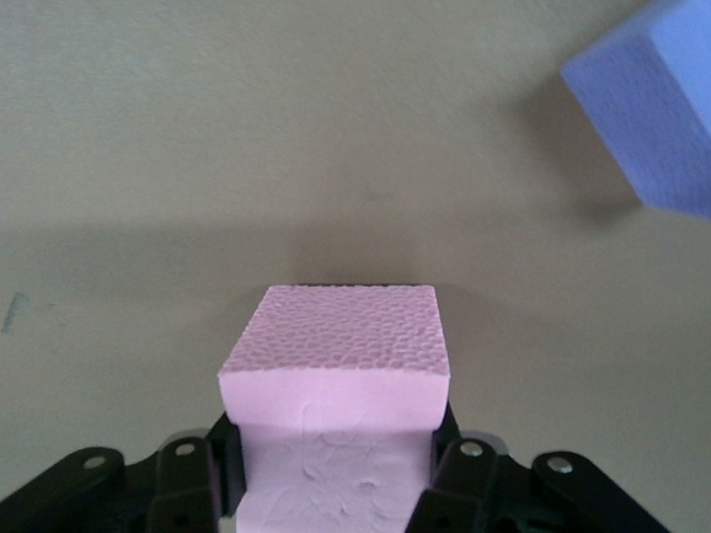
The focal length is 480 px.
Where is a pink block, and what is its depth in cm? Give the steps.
Position in the image: (335, 350)
Endpoints: (225, 409), (444, 409)
Size in the image = 444 − 225 = 219 px
Real size ≈ 5.6 cm
Depth = focal length × real size / size in the image = 480 × 5.6 / 219 = 12.3 cm
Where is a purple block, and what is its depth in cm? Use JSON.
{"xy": [683, 115], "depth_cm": 11.5}
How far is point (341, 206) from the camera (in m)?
0.178
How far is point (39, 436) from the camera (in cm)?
20.5
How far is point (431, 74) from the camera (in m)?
0.167
